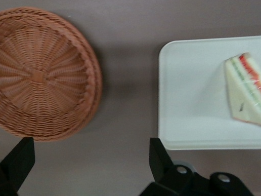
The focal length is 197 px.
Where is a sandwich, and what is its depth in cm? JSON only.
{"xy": [249, 88], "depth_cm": 38.1}
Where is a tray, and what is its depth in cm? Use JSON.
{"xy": [187, 105], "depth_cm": 45.1}
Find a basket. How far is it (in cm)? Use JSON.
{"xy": [33, 73], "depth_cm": 44.6}
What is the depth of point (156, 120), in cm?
47.1
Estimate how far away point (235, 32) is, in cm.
39.8
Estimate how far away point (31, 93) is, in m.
0.461
